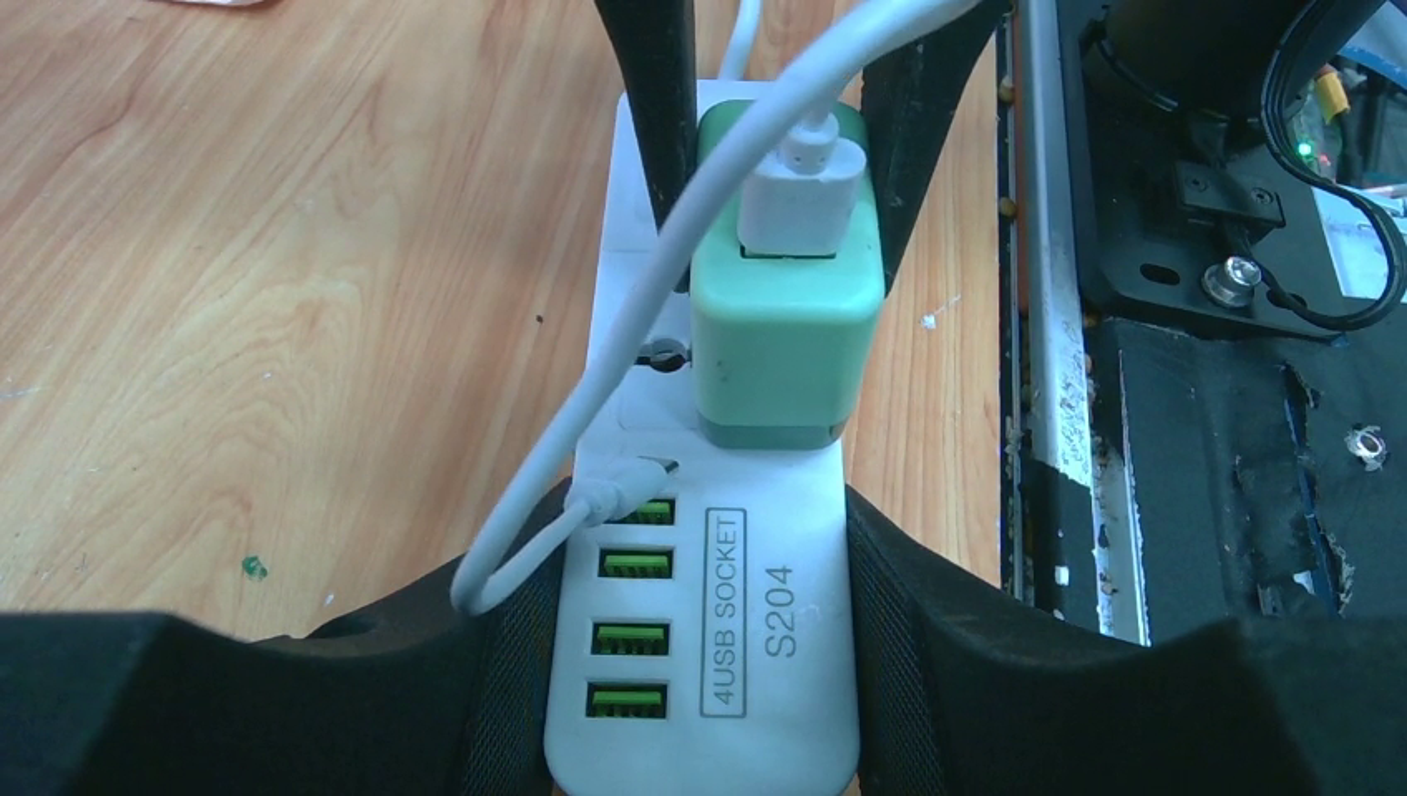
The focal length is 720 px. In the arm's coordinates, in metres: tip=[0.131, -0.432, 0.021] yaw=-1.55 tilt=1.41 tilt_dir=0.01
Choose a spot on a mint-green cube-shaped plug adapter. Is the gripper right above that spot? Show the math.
Mint-green cube-shaped plug adapter: at (783, 307)
Where the gripper would land: (712, 494)
Gap right in the image ≈ 0.005 m
Gap up in the image ≈ -0.001 m
Image right, in the arm's axes = (cos(yaw), sin(yaw)) = (cos(-1.55), sin(-1.55)) = (0.021, -1.000)
Image up, in the arm's axes = (-sin(yaw), cos(yaw)) = (1.000, 0.021)
Move = gap right × image right + gap up × image up = 0.005 × (0.021, -1.000) + (-0.001) × (1.000, 0.021) = (-0.001, -0.005) m
Target = tip + move = (0.131, -0.432) + (-0.001, -0.005) = (0.130, -0.437) m
Distance to move = √((-0.001)² + (-0.005)²) = 0.005 m
Lined up (within 0.02 m)? 0.005 < 0.02, so yes
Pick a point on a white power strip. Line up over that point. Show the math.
White power strip: at (749, 684)
Where the gripper would land: (712, 494)
Gap right in the image ≈ 0.005 m
Gap up in the image ≈ -0.041 m
Image right, in the arm's axes = (cos(yaw), sin(yaw)) = (cos(-1.55), sin(-1.55)) = (0.021, -1.000)
Image up, in the arm's axes = (-sin(yaw), cos(yaw)) = (1.000, 0.021)
Move = gap right × image right + gap up × image up = 0.005 × (0.021, -1.000) + (-0.041) × (1.000, 0.021) = (-0.041, -0.006) m
Target = tip + move = (0.131, -0.432) + (-0.041, -0.006) = (0.090, -0.438) m
Distance to move = √((-0.041)² + (-0.006)²) = 0.041 m
Lined up before moving (within 0.02 m)? 0.041 ≥ 0.02, so no
